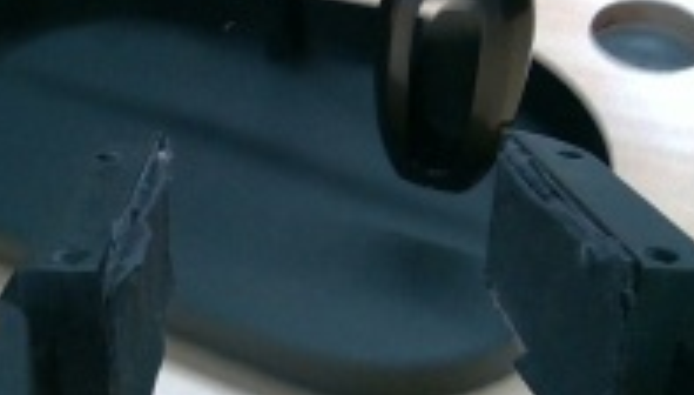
Which of the surface at (216,283) and the surface at (406,386) is the camera farther from?
Answer: surface at (216,283)
Straight-line distance, the surface at (244,269) to the surface at (315,361) in mm? Leave out the unit.
Answer: 60
Out of the surface at (244,269) and the surface at (315,361), which is closer in?
Answer: surface at (315,361)
Between the surface at (523,305) and the surface at (649,174), what's the distance in mm? Leave out the unit.
Answer: 220
Quick one: the surface at (523,305) or the surface at (579,58), which is farther out from the camera?
Answer: surface at (579,58)
